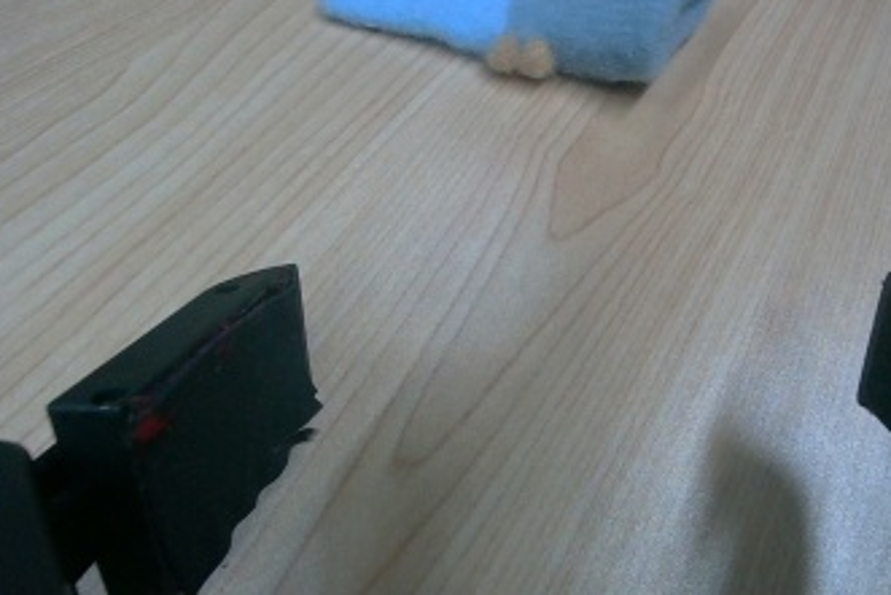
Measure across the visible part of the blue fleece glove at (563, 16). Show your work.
True size ≈ 11.3 cm
Opposite edges: (327, 16), (703, 16)
Apparent size = 703 − 327 = 376 px
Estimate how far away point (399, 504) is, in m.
0.10
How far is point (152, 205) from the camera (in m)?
0.14
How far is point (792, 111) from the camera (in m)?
0.16
